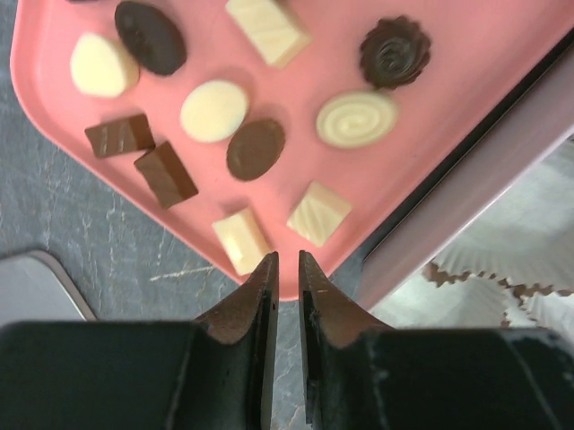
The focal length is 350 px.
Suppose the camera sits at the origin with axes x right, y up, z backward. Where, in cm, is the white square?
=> (1.5, 0.1, -17.9)
